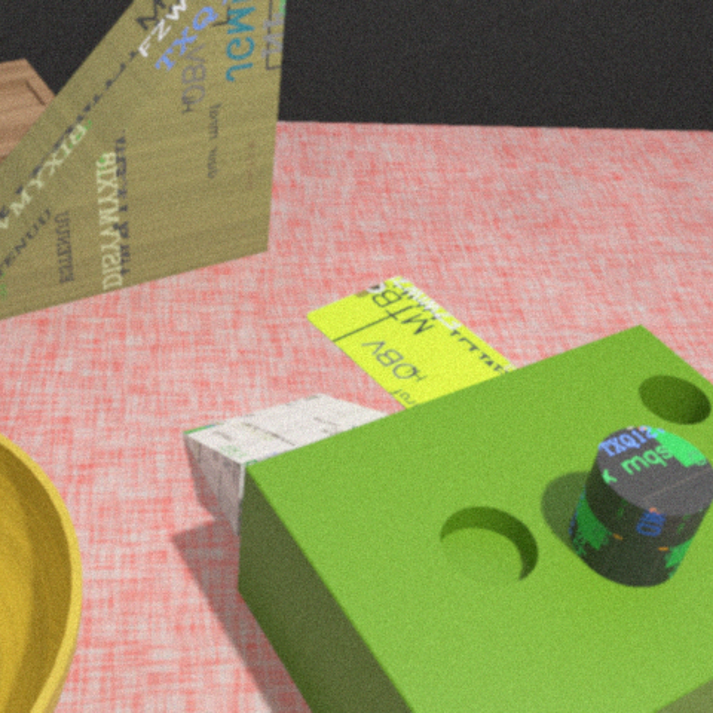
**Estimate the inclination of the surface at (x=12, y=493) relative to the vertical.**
21°.

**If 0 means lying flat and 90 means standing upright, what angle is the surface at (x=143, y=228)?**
90°.

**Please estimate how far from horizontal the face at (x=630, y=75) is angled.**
90°.

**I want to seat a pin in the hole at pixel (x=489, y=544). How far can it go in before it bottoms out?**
1 cm.

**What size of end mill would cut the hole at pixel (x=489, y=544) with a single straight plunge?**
3 cm.

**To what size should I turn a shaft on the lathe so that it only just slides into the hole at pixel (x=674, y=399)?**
2 cm.

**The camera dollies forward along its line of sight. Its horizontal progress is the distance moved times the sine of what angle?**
49°.

